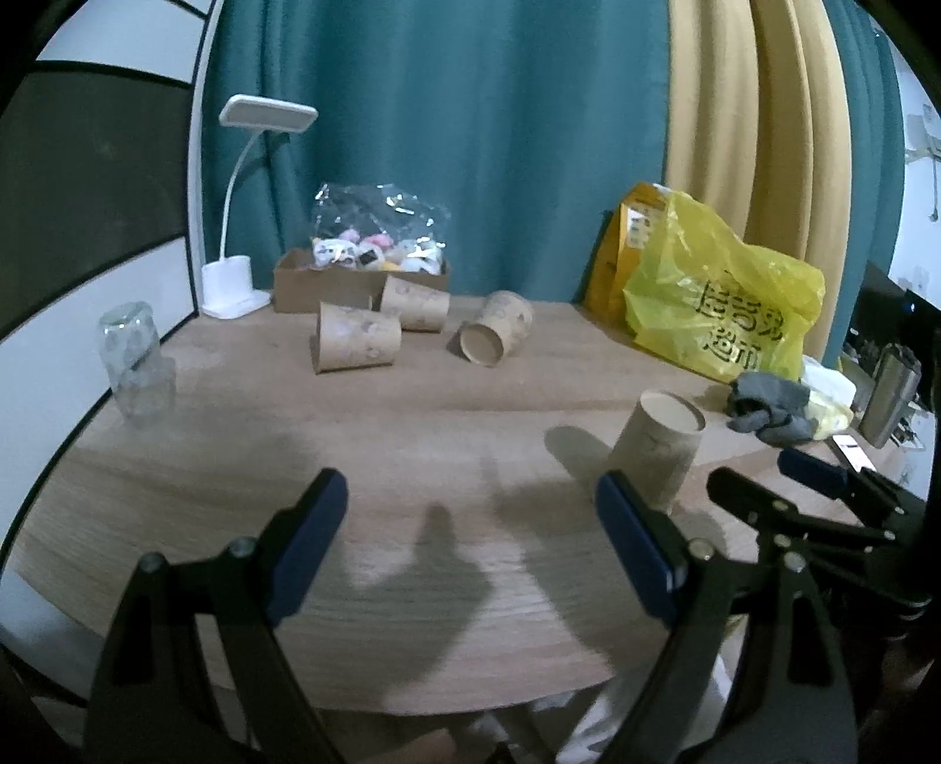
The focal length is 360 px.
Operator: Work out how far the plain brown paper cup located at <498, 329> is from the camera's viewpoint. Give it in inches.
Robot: 15.1 inches.
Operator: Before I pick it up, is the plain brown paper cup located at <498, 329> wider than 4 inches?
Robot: No.
